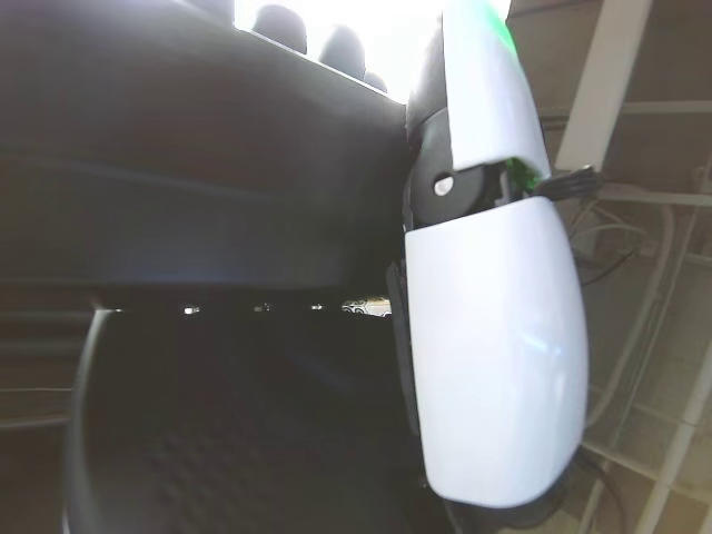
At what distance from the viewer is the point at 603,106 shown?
1.67m

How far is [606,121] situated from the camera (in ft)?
5.48

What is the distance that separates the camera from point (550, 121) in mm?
1800
